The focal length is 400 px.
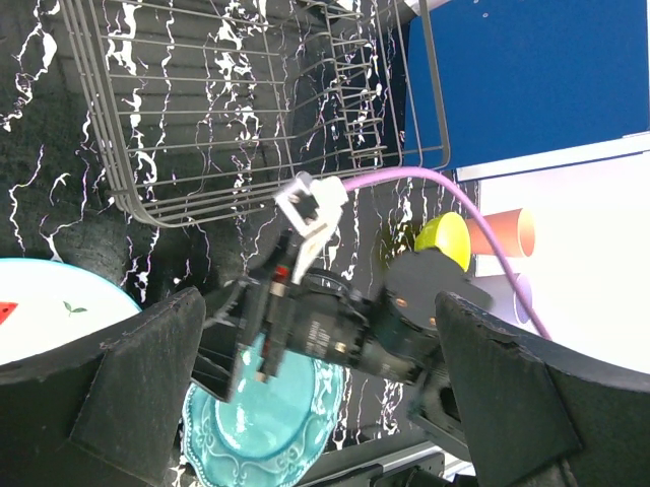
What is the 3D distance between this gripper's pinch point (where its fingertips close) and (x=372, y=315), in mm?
123

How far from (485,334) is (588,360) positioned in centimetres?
2.5

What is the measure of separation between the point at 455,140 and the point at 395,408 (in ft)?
1.358

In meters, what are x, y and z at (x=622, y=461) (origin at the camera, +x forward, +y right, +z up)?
(0.061, 0.046, -0.033)

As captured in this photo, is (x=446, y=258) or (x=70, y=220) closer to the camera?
(x=446, y=258)

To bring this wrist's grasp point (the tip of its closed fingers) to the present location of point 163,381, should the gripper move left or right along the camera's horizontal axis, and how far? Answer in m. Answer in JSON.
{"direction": "left", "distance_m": 0.043}

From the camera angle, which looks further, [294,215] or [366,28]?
[366,28]

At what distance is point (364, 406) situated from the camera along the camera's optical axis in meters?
0.554

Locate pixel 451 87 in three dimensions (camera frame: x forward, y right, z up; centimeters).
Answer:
(59.8, 19.0, 24.2)

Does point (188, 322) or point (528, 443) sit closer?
point (528, 443)

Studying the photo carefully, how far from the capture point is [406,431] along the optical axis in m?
0.625

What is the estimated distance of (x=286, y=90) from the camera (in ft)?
1.554

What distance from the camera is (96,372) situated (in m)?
0.076

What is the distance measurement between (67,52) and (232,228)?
20.2 cm

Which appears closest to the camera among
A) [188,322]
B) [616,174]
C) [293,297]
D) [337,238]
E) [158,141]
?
[188,322]

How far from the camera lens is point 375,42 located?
1.971 feet

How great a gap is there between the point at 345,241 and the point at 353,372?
17.9 centimetres

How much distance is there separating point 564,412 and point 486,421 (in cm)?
3.6

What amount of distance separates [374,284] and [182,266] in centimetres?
29.1

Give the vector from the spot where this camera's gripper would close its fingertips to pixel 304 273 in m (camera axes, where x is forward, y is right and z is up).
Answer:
(0.156, -0.015, -0.001)

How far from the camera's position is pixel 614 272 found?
2.371ft

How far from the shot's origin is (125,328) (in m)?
0.099

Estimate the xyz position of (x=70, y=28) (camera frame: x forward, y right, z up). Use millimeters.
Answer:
(315, -206, 176)

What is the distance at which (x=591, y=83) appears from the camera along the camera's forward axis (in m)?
0.463

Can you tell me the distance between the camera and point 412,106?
0.636 metres

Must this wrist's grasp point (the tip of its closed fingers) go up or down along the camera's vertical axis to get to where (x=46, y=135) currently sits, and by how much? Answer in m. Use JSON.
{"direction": "up", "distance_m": 0.105}

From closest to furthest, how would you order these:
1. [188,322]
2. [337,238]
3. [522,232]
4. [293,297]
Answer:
1. [188,322]
2. [293,297]
3. [337,238]
4. [522,232]
